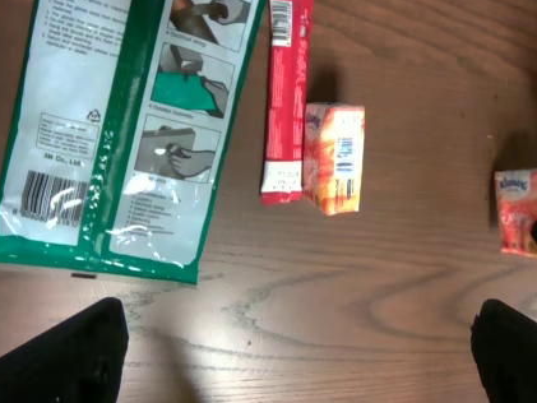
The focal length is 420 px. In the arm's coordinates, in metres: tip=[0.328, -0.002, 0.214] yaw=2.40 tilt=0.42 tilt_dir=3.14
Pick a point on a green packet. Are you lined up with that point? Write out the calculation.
Green packet: pixel (128, 97)
Going straight down, the gripper lands at: (201, 172)
Offset right in the image: about -0.046 m
Offset up in the image: about 0.052 m
Image right, in the arm's axes = (cos(yaw), sin(yaw)) = (cos(2.40), sin(2.40)) = (-0.737, 0.675)
Image up, in the arm's axes = (-sin(yaw), cos(yaw)) = (-0.675, -0.737)
Move = offset right * image right + offset up * image up = -0.046 * (-0.737, 0.675) + 0.052 * (-0.675, -0.737) = (-0.001, -0.069) m
New position = tip + move = (0.328, -0.002) + (-0.001, -0.069) = (0.327, -0.071) m
Distance to move = sqrt((-0.001)^2 + (-0.069)^2) = 0.069 m
Lined up (within 0.02 m)? 0.069 >= 0.02, so no
